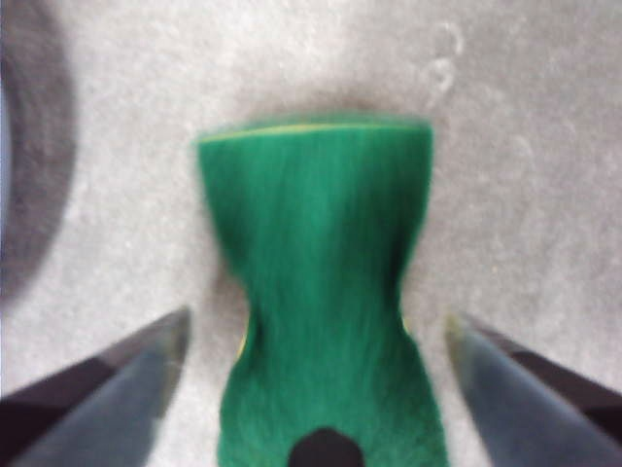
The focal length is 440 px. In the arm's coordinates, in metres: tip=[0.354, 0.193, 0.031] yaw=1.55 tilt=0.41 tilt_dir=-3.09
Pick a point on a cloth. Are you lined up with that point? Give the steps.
Cloth: at (321, 310)
Where the gripper would land: (318, 316)
Error right in the image ≈ 0.001 m
Error up in the image ≈ 0.004 m
Image right, in the arm's axes = (cos(yaw), sin(yaw)) = (cos(1.55), sin(1.55)) = (0.021, 1.000)
Image up, in the arm's axes = (-sin(yaw), cos(yaw)) = (-1.000, 0.021)
Move = error right × image right + error up × image up = 0.001 × (0.021, 1.000) + 0.004 × (-1.000, 0.021) = (-0.004, 0.001) m
Target = tip + move = (0.354, 0.193) + (-0.004, 0.001) = (0.350, 0.194) m
Distance to move = √((-0.004)² + 0.001²) = 0.004 m
Lined up (within 0.02 m)? 0.004 < 0.02, so yes
